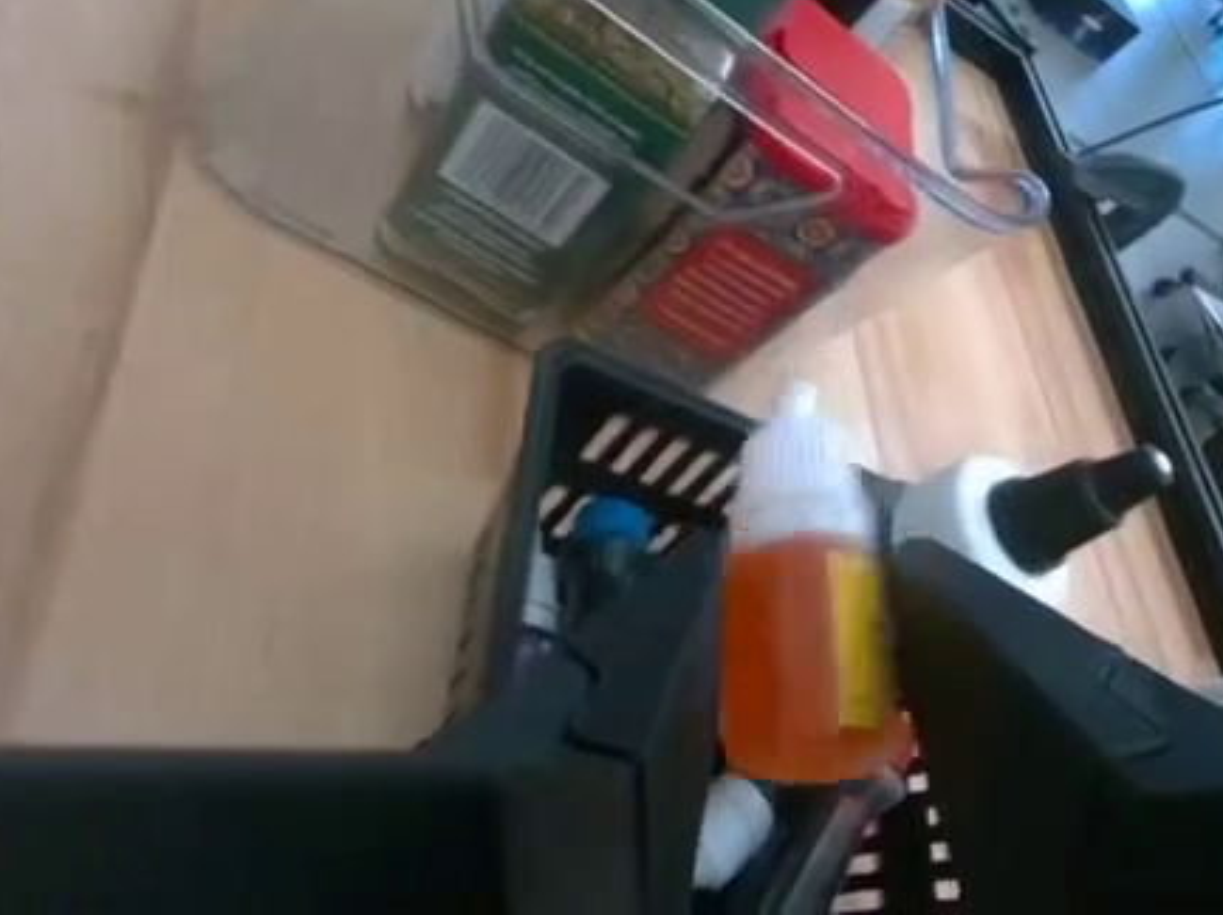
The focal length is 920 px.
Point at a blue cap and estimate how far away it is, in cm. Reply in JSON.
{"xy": [614, 521], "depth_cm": 18.1}
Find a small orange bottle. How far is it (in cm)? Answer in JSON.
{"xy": [814, 727], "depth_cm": 9.4}
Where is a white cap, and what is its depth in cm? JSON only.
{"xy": [800, 495], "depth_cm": 10.8}
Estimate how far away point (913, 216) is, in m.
0.202
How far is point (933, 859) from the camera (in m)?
0.184
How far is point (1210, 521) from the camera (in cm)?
39.3
